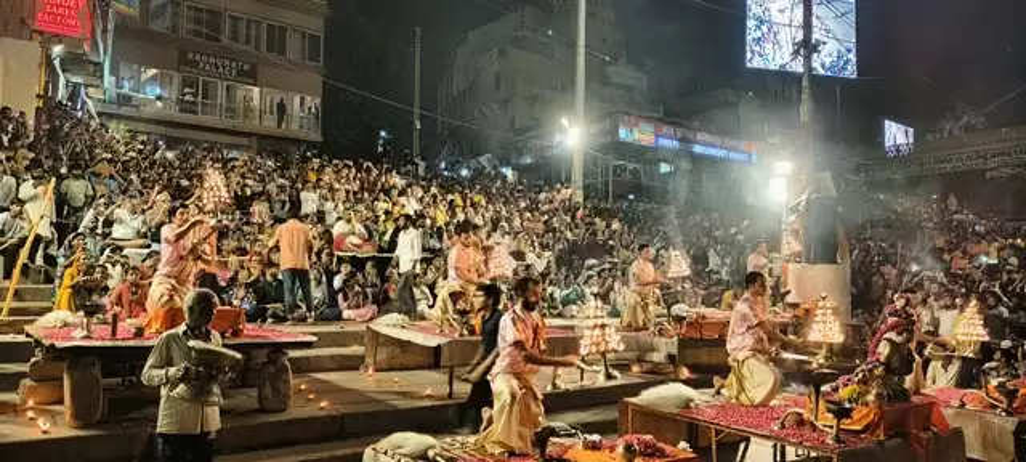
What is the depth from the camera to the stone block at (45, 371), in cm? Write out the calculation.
Edges: (27, 370), (63, 370)
Real size across the view ≈ 36.1 cm
Apparent size = 63 - 27 = 36 px
Focal length ≈ 740 px
Distance = focal length * real size / apparent size = 740 * 36.1 / 36 = 742.1 cm
